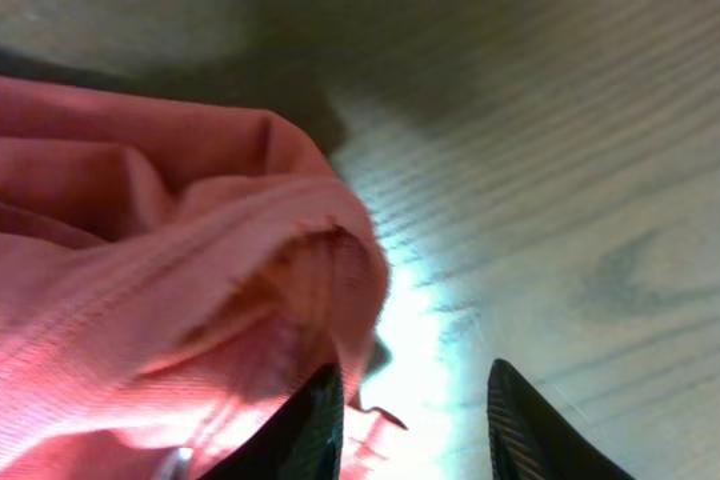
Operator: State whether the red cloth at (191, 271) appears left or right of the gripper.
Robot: left
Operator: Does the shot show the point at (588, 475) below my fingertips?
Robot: yes
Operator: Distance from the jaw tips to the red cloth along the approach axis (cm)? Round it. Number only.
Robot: 2
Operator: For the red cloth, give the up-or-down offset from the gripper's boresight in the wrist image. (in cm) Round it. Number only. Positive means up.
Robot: 2
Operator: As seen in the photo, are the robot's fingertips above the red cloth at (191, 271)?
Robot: no
